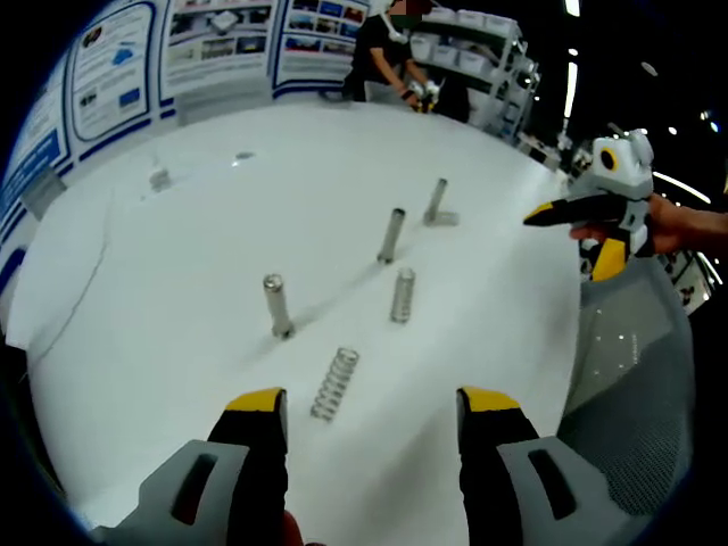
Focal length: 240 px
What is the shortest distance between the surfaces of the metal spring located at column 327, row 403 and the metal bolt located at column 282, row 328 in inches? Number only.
1.4
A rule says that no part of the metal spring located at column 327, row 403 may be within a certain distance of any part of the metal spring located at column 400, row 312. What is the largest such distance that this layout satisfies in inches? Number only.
1.7
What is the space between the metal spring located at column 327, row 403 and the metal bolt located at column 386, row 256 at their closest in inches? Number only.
3.9
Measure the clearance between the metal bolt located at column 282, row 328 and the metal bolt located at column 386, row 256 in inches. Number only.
4.3
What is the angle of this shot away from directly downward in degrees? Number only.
44
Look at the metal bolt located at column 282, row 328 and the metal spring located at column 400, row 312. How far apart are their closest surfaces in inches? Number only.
3.0
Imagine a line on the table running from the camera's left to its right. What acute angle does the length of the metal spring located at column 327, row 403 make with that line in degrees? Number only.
71
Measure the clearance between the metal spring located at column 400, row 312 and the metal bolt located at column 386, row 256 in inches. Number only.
0.7
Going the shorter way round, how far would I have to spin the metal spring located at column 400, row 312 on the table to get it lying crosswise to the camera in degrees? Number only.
77
